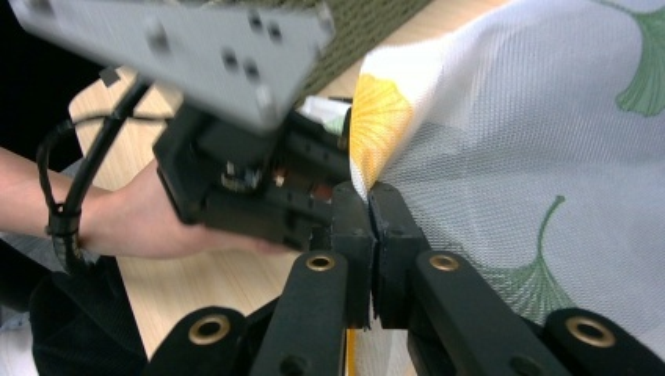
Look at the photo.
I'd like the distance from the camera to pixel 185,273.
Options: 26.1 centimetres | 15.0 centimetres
26.1 centimetres

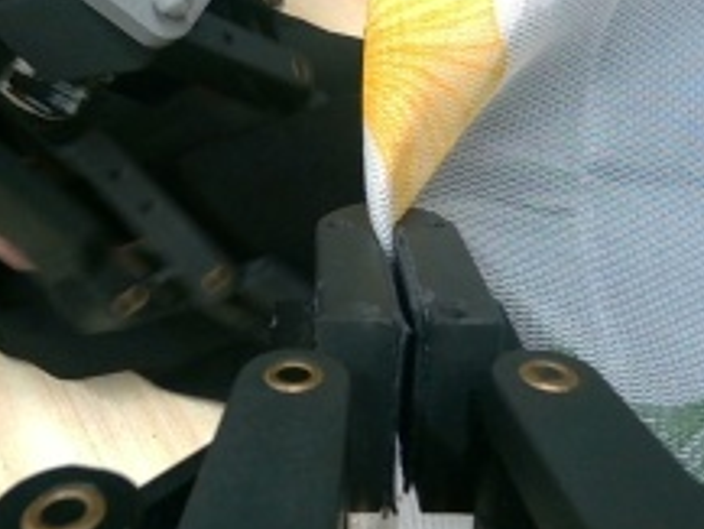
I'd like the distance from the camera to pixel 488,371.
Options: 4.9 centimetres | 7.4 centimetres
7.4 centimetres

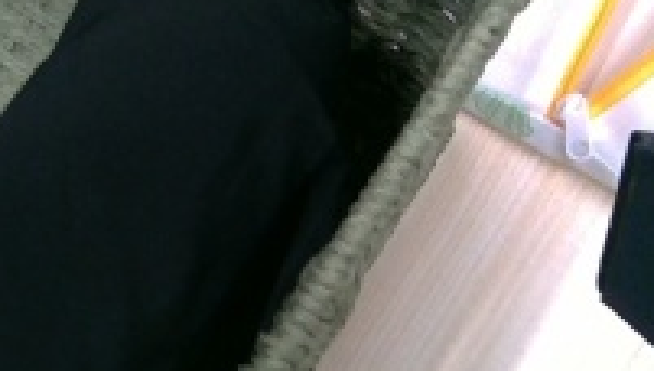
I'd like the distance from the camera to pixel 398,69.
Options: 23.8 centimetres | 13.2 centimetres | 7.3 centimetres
23.8 centimetres

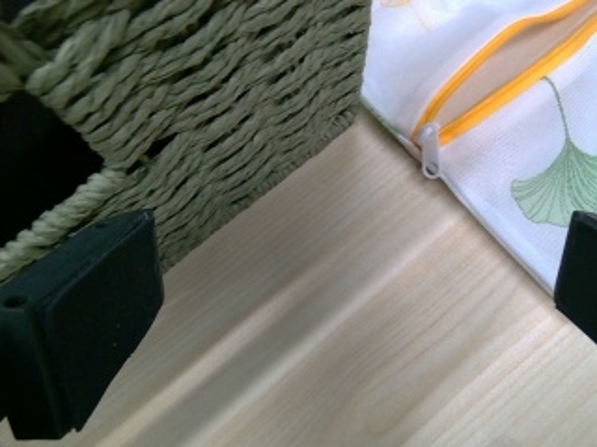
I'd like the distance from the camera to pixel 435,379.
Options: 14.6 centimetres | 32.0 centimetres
14.6 centimetres

